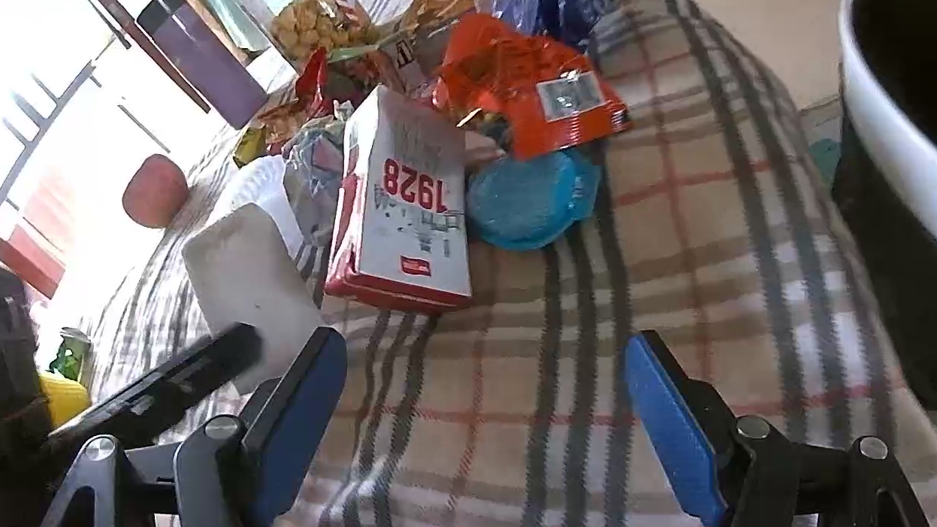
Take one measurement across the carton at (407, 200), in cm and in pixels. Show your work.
Real span ≈ 4.9 cm
Opposite edges: (341, 191), (465, 208)
Span in pixels = √((465 - 341)² + (208 - 191)²) = 125 px
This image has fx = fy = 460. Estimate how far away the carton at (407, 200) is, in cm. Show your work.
Distance = focal length · real span / span in pixels = 460 · 4.9 / 125 = 18.0 cm
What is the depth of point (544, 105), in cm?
16.5
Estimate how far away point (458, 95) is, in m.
0.182
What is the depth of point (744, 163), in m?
0.136
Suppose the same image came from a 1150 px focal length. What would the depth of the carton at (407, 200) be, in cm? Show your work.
Distance = focal length · real span / span in pixels = 1150 · 4.9 / 125 = 45.1 cm
